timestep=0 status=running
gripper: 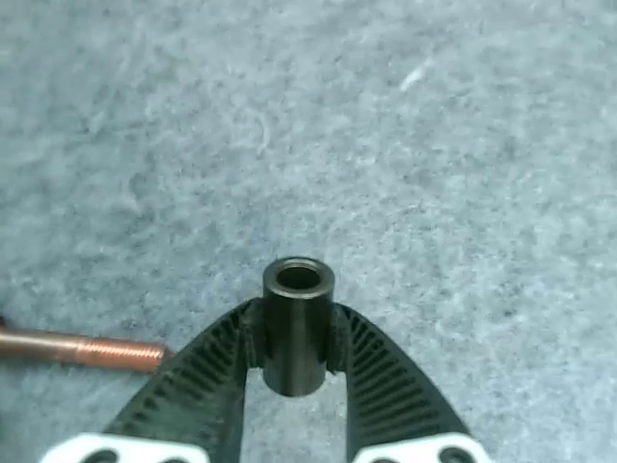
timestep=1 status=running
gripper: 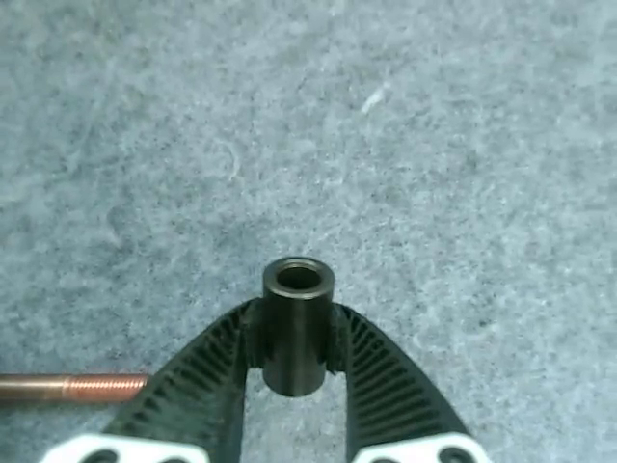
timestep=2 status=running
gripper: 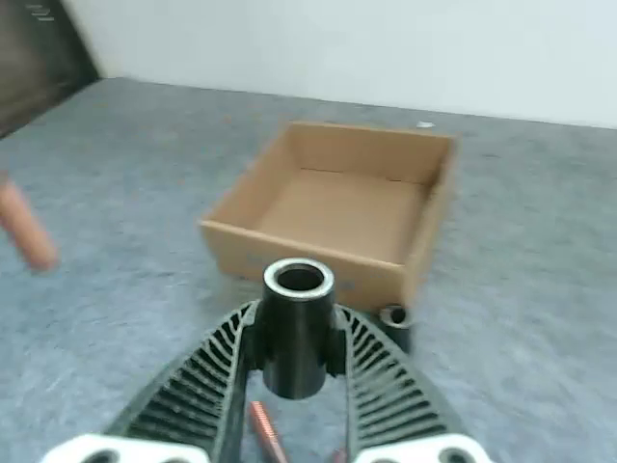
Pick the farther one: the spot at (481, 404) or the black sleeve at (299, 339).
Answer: The spot at (481, 404).
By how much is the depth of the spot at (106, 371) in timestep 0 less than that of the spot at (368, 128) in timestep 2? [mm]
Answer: 210 mm.
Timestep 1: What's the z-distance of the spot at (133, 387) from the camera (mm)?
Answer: 155 mm.
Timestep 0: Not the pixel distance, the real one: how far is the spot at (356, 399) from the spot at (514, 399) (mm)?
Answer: 83 mm.
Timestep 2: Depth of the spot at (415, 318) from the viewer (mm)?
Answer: 285 mm.
